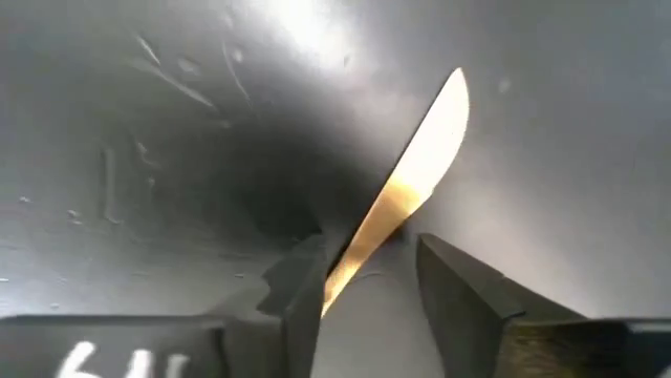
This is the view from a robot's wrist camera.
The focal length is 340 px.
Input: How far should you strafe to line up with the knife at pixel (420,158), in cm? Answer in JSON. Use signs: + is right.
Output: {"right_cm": 1.7}
